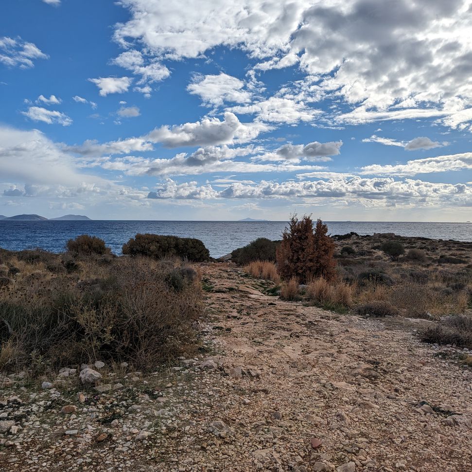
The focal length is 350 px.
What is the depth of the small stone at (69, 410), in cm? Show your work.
Endpoints: (61, 409), (76, 409)
Actual size ≈ 15.6 cm
Apparent size = 76 − 61 = 15 px
Depth = focal length × actual size ÷ apparent size = 350 × 15.6 ÷ 15 = 364.0 cm
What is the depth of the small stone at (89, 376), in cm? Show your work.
Endpoints: (79, 376), (102, 376)
Actual size ≈ 27.2 cm
Apparent size = 102 − 79 = 23 px
Depth = focal length × actual size ÷ apparent size = 350 × 27.2 ÷ 23 = 413.9 cm
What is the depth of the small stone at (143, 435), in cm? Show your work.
Endpoints: (137, 440), (147, 431)
Actual size ≈ 12.6 cm
Apparent size = √((147 − 137)² + (440 − 431)²) = 13 px
Depth = focal length × actual size ÷ apparent size = 350 × 12.6 ÷ 13 = 339.2 cm
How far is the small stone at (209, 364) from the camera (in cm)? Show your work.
Endpoints: (200, 365), (217, 365)
Actual size ≈ 23.2 cm
Apparent size = 217 − 200 = 17 px
Depth = focal length × actual size ÷ apparent size = 350 × 23.2 ÷ 17 = 477.6 cm
